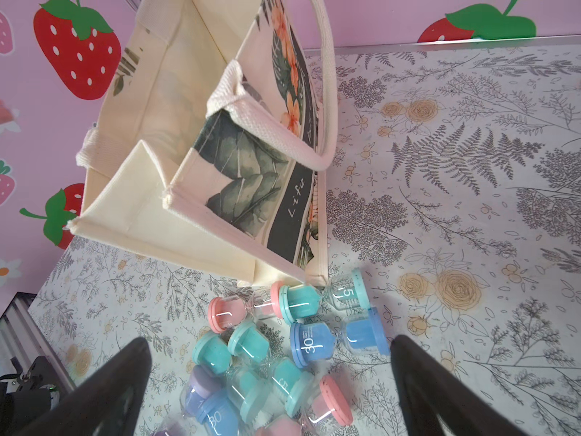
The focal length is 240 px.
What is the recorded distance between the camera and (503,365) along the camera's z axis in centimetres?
25.1

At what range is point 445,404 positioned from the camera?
0.07m

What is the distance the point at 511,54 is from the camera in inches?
14.47

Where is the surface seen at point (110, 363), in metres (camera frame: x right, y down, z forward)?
(-0.058, 0.044, 0.075)

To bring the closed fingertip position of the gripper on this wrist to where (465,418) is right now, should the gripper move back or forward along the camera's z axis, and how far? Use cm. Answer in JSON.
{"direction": "back", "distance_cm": 3.0}

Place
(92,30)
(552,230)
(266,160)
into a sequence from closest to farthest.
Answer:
(266,160)
(552,230)
(92,30)

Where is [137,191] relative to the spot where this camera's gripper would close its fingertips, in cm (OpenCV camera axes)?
(-9.6, -6.6, 6.2)

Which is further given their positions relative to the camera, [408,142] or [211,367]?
[408,142]

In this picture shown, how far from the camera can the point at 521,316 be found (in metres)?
0.26

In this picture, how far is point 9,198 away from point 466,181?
0.85 metres

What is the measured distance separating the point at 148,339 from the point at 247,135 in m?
0.38

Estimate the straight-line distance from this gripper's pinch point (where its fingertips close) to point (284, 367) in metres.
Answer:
0.21

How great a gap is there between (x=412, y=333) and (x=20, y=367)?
0.70 meters

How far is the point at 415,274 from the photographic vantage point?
30.2 cm

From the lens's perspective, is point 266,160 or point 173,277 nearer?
point 266,160

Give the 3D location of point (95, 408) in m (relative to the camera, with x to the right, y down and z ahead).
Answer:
(-0.054, 0.049, 0.064)

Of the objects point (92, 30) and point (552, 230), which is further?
point (92, 30)

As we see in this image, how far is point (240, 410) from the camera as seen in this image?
27.2cm

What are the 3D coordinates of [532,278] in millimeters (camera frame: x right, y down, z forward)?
(241, 56, 269)

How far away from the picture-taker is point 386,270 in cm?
31.3

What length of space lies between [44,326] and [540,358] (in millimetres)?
777

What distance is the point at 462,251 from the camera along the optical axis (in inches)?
11.66

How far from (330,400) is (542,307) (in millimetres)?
221

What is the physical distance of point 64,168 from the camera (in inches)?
21.66

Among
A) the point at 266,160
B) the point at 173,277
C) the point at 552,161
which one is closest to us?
the point at 266,160

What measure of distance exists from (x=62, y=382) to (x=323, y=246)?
50.3cm

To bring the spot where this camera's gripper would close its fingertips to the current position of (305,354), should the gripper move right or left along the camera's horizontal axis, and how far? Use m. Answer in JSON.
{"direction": "right", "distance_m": 0.023}
